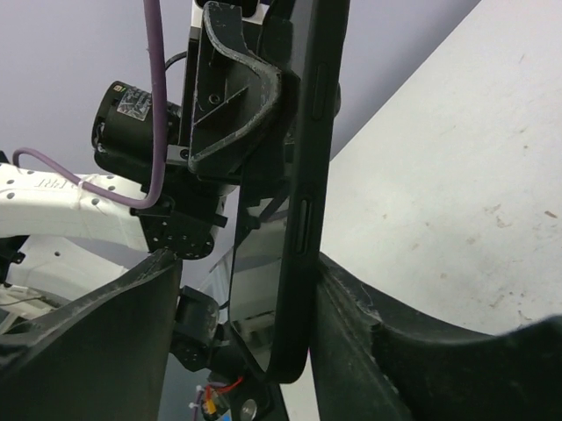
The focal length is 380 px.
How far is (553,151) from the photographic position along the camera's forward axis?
408 millimetres

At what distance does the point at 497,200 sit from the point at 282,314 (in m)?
0.384

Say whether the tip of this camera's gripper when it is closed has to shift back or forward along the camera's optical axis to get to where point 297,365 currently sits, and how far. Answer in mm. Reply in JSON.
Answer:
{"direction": "back", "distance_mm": 31}

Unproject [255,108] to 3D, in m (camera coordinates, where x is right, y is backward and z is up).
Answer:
(-0.011, -0.155, 0.042)

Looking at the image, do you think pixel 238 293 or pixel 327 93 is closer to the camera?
pixel 327 93

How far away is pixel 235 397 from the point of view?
52.1cm

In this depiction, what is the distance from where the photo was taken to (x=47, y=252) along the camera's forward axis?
0.415 meters

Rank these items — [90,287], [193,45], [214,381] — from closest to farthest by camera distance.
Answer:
[193,45]
[90,287]
[214,381]

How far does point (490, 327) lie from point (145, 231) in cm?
31.5

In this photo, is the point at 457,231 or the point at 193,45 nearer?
the point at 193,45

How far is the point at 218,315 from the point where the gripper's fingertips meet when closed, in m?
0.403

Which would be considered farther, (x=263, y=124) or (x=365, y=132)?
(x=365, y=132)

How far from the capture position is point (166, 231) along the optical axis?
32.1cm

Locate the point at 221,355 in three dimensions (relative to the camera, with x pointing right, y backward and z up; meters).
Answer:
(-0.082, -0.517, -0.199)

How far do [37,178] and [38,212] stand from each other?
3.7cm

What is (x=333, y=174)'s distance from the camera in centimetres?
70.0

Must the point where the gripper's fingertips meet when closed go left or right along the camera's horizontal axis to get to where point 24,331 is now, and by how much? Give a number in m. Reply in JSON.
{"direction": "left", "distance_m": 0.030}

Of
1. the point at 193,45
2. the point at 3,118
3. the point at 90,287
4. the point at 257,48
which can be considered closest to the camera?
the point at 257,48

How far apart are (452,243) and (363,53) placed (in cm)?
42.2

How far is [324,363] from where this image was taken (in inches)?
4.36

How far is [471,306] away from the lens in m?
0.374

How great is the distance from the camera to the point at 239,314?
0.154 meters

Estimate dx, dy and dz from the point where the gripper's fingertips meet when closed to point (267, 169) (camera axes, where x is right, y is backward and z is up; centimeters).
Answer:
(1.1, 0.0, 3.4)

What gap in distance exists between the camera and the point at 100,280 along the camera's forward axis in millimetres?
443

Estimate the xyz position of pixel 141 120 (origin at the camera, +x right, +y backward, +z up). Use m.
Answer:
(-0.101, -0.268, 0.065)

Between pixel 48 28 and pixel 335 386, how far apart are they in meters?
0.688
